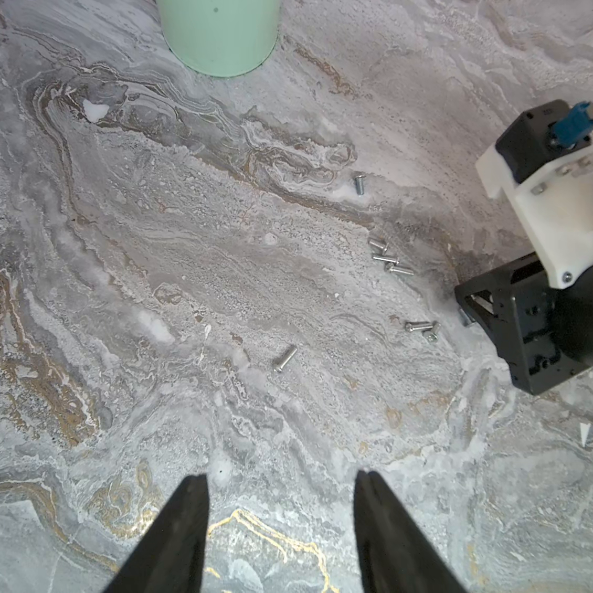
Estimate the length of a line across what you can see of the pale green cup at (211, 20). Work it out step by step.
Physical size ~ 9.4 cm
Endpoints: (161, 20), (278, 20)
Size in pixels = 278 - 161 = 117 px
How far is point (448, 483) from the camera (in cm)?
27.7
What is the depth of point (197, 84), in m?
0.310
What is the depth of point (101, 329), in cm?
27.0
